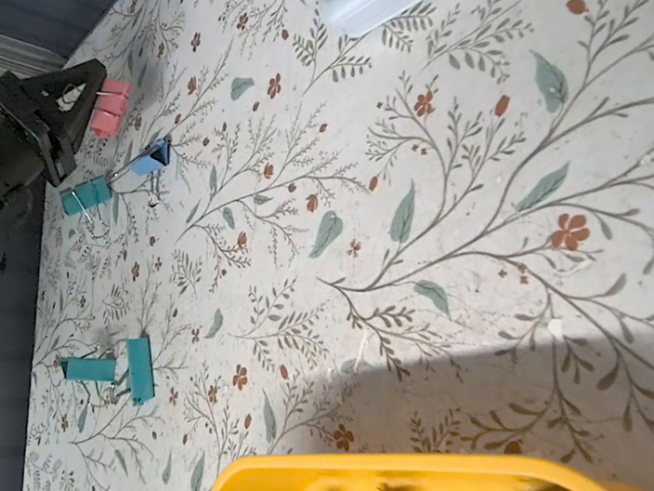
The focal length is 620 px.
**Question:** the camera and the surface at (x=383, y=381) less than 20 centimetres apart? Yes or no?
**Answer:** No

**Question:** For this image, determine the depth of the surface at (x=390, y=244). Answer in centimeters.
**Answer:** Approx. 36.9 centimetres

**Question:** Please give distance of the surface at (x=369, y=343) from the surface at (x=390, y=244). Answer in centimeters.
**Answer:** Approx. 5.4 centimetres

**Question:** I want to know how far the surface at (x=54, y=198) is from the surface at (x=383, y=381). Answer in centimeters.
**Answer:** Approx. 61.5 centimetres

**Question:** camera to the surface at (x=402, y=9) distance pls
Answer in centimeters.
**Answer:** Approx. 37.8 centimetres

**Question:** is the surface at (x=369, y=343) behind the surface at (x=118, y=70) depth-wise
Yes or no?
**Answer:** No

